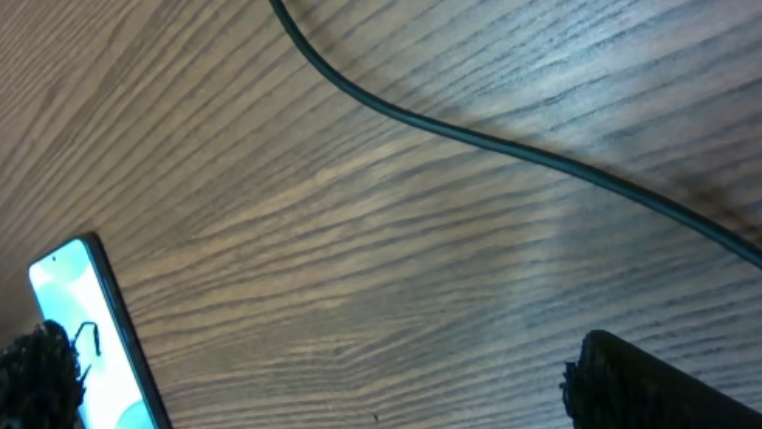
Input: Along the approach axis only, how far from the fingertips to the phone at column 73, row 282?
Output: approximately 17.2 cm
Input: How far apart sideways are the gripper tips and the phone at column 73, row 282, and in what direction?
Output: 15.9 cm left
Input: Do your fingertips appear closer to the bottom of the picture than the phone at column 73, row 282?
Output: yes
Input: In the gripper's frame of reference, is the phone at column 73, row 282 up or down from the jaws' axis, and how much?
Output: 11.5 cm down
